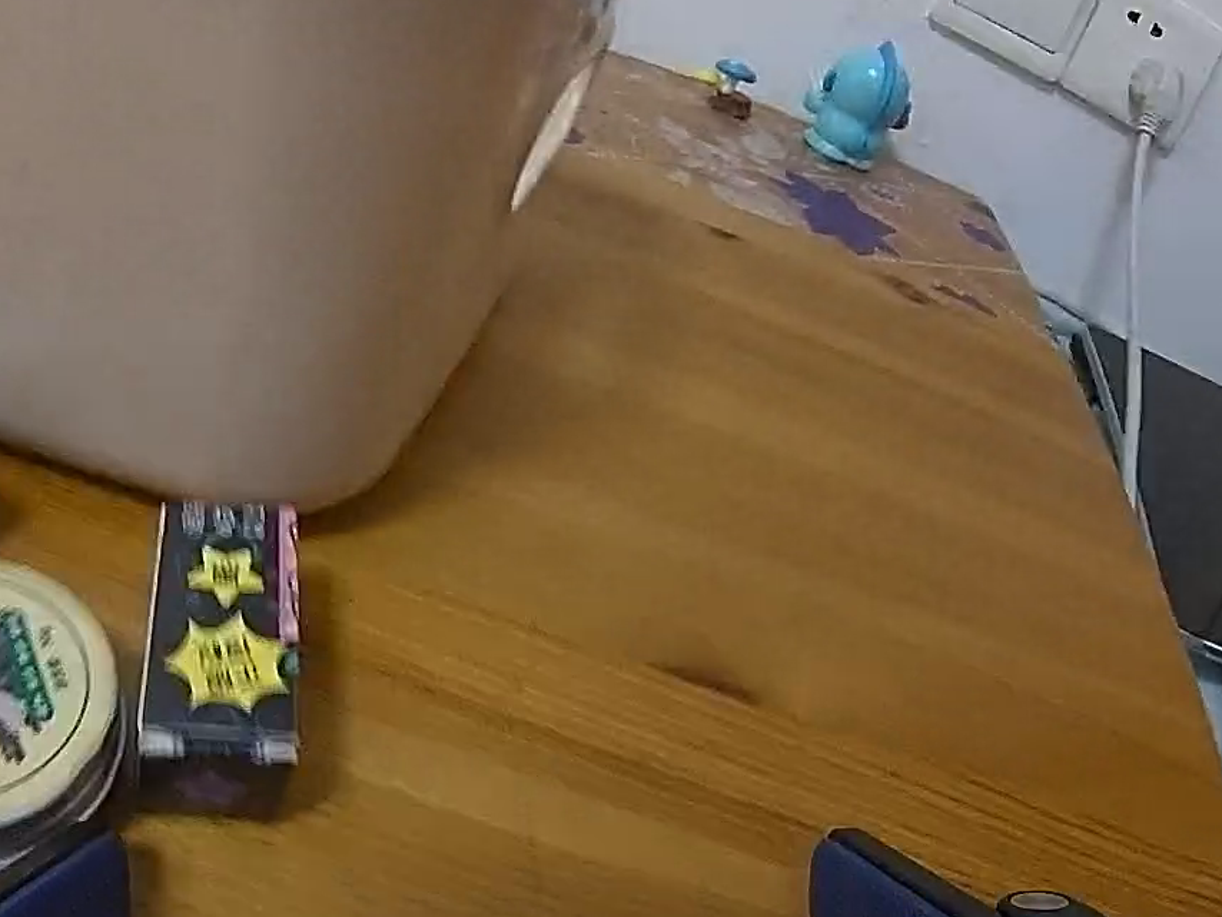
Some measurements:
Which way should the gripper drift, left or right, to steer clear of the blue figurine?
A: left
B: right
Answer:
A: left
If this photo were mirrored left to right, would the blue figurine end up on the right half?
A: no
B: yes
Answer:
A: no
